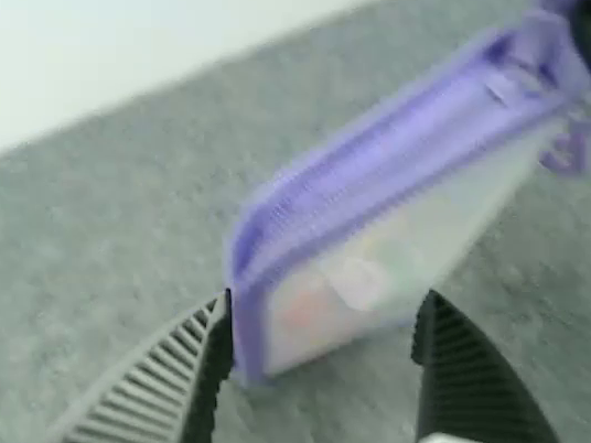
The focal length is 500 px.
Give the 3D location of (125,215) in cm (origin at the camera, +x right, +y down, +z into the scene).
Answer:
(-13.3, -0.5, 38.5)

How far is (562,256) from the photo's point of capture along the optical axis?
1.190 feet

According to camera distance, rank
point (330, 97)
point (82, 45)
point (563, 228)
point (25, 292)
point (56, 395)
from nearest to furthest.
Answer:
point (56, 395) < point (25, 292) < point (563, 228) < point (82, 45) < point (330, 97)

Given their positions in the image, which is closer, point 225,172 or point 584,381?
point 584,381

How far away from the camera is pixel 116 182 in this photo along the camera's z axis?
1.345 feet

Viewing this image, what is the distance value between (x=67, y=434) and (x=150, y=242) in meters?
0.296

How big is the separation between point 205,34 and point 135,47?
7.6 centimetres

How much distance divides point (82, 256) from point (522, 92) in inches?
12.22

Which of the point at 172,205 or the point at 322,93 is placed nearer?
the point at 172,205

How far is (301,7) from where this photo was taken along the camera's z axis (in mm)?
558

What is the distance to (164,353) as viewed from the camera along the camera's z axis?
0.343 feet

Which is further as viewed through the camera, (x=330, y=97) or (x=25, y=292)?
(x=330, y=97)

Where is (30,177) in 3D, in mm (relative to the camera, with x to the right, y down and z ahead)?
(-223, -37, 412)

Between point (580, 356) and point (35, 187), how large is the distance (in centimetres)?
41.3

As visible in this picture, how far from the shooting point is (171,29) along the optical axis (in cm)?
47.3

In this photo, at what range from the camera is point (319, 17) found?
583mm

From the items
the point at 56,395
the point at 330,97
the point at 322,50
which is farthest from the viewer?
the point at 322,50

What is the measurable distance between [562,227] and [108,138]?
1.258 feet

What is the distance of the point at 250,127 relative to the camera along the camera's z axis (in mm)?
460

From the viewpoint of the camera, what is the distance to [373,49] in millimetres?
550

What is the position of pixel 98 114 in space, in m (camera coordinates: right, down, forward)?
(-0.189, -0.103, 0.472)

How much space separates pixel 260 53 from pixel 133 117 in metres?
0.161

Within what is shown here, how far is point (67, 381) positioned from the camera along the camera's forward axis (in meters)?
0.293
